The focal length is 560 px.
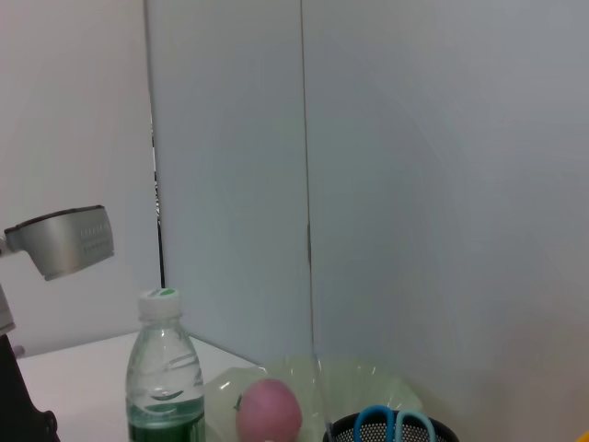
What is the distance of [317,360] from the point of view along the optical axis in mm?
633

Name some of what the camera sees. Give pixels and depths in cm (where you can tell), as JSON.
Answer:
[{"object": "translucent pale-green fruit plate", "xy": [368, 391], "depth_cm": 58.4}, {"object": "clear plastic water bottle", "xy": [164, 379]}, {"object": "pink round peach", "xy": [268, 411], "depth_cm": 52.5}, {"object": "black mesh pen holder", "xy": [342, 431]}]

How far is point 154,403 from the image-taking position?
42.6cm

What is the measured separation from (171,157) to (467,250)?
0.563m

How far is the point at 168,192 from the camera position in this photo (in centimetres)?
93.2

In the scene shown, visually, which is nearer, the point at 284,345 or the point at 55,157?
the point at 284,345

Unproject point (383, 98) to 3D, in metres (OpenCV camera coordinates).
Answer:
(0.081, -0.123, 0.551)

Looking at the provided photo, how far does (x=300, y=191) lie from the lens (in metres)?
0.663

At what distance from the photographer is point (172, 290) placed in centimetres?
43.8

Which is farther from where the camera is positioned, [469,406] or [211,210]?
[211,210]

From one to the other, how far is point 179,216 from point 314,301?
0.344 meters

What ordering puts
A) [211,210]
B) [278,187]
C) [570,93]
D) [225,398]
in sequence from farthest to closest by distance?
[211,210], [278,187], [225,398], [570,93]

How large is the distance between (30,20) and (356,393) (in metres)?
0.694

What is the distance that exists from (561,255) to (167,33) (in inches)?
26.82

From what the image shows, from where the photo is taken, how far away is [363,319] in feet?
1.983

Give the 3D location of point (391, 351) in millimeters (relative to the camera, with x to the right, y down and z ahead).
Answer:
(94, 133, 578)

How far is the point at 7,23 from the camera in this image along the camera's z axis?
31.58 inches

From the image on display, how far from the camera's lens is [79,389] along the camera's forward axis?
717mm
